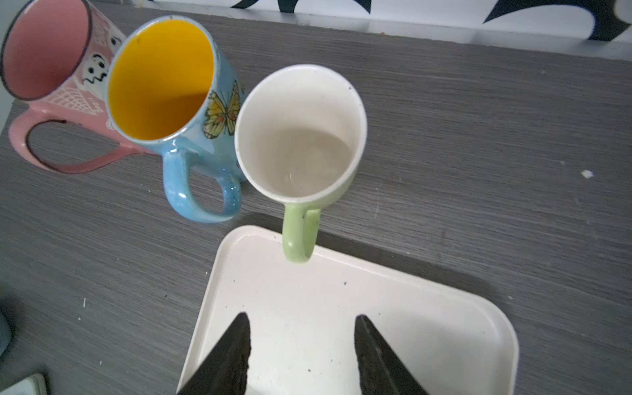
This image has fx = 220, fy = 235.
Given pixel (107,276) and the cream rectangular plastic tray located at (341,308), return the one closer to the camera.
cream rectangular plastic tray located at (341,308)
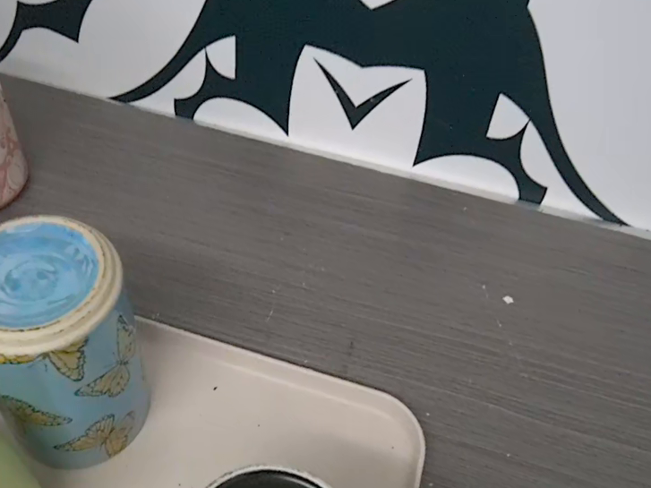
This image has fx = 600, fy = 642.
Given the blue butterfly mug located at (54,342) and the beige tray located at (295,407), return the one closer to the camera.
blue butterfly mug
